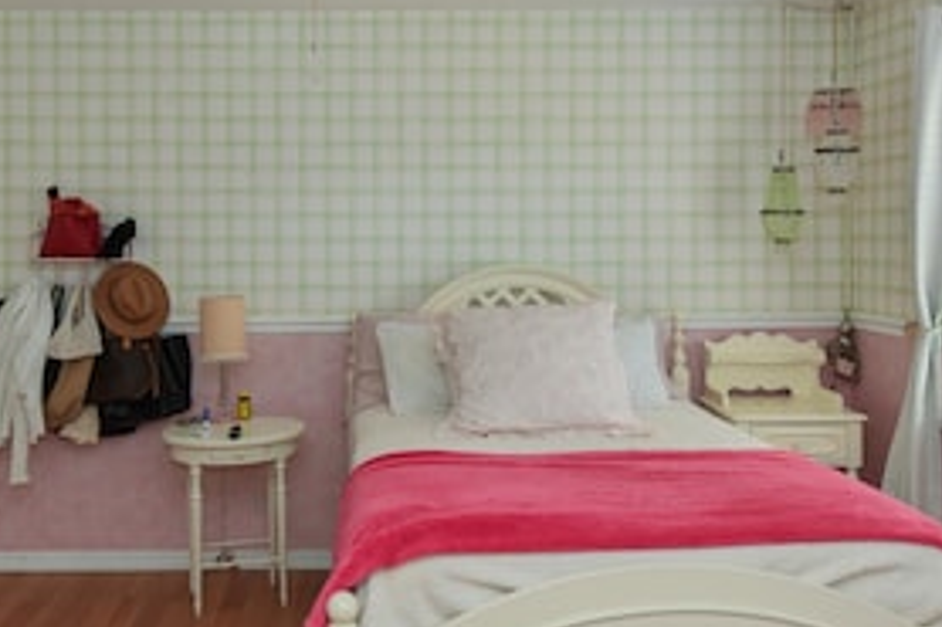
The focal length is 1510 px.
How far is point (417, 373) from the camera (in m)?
5.498
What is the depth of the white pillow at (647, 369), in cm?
557.8
